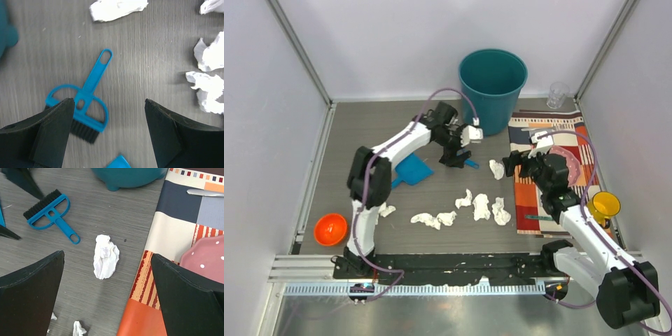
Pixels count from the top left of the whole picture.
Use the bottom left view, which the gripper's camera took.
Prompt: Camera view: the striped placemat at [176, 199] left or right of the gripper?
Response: right

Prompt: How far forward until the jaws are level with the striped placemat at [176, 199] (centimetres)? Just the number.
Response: 21.0

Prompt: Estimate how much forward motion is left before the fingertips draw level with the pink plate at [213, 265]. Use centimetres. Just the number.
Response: 6.2

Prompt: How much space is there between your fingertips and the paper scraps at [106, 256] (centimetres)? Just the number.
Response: 15.4

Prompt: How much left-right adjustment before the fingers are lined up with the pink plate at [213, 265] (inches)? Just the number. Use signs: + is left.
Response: -7.3

